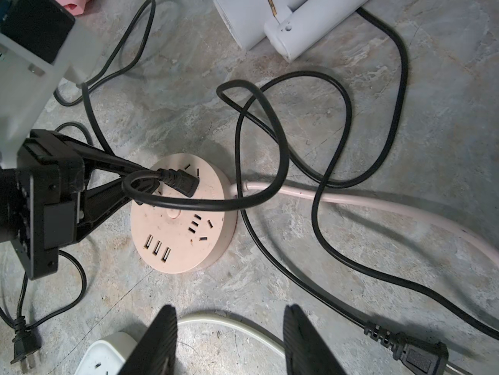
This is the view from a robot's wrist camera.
The side offset from the fingertips to the black plug at (176, 179) works out to 4 cm left.
Depth-wise, along the approach, the black plug at (176, 179) lies in front of the fingers by 14 cm.
